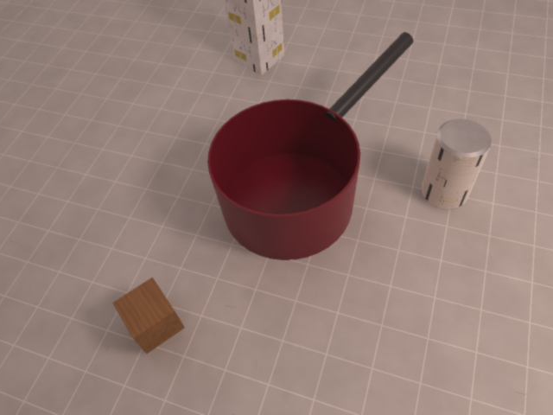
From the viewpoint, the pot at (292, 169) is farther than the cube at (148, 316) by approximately 18.1 centimetres.
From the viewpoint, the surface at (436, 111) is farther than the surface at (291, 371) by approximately 22.6 centimetres.
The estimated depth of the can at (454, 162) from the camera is 63.3 centimetres.
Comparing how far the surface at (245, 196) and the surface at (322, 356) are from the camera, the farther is the surface at (245, 196).
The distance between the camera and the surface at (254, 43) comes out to 85.7 centimetres.
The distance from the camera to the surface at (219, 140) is 68.3 centimetres.
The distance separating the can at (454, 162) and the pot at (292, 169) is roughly 24.4 centimetres.
